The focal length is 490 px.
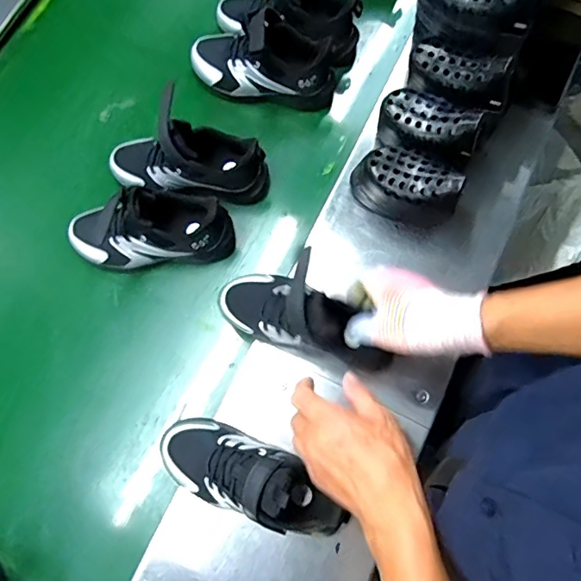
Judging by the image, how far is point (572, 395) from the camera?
0.356 meters

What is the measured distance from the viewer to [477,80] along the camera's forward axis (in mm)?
588

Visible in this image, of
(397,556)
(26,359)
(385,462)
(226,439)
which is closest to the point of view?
(397,556)

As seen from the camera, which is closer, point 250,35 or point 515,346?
point 515,346

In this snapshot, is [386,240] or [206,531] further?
[386,240]

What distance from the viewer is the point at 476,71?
590 mm

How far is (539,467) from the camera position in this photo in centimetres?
32.2

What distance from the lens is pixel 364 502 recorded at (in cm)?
38.8

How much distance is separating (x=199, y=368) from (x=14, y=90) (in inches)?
19.76

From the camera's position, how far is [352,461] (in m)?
0.398

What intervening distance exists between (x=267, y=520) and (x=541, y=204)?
2.781 feet

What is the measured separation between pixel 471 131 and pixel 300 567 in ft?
1.762

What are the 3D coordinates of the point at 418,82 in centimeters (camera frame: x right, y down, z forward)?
(17.0, -27.7, 64.9)

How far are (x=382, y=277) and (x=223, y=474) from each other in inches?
10.34

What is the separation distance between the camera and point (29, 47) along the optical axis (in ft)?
2.454

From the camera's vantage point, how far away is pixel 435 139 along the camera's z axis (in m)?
0.587

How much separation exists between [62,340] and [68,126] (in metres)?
0.319

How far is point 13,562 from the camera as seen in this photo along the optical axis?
60.0 cm

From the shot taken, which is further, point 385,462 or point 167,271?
point 167,271

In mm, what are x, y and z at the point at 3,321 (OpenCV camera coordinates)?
(-417, 46, 707)

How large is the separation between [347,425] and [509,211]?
430 mm

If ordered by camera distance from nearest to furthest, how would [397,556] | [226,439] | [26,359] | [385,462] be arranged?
[397,556] < [385,462] < [226,439] < [26,359]

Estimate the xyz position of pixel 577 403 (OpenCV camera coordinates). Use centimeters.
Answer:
(20.4, 8.0, 34.5)
